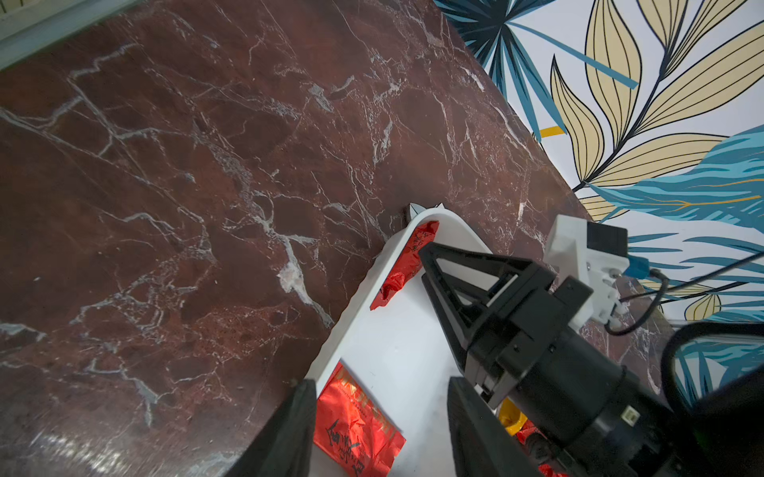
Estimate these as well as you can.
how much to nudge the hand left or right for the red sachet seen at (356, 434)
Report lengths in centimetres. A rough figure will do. left by 2
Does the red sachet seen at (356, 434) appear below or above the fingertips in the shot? below
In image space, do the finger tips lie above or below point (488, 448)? above
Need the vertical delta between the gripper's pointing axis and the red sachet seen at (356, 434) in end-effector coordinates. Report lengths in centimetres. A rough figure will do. down by 16
